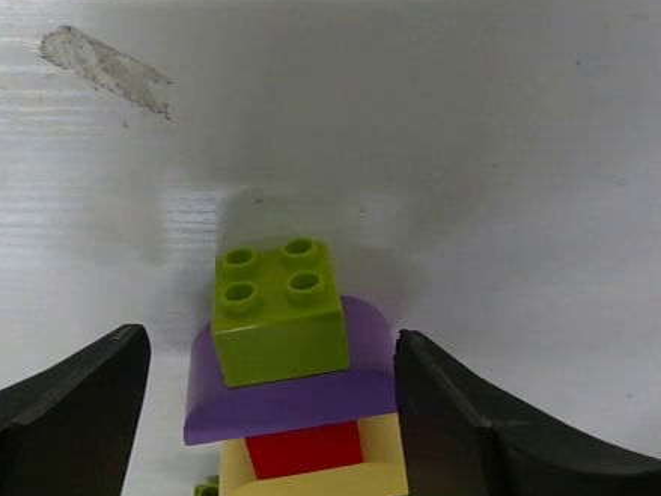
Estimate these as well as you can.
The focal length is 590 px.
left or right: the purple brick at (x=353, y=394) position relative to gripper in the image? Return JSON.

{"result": "right"}

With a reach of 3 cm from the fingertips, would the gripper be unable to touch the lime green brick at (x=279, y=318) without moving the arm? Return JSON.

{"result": false}

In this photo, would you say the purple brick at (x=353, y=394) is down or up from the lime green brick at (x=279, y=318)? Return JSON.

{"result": "down"}

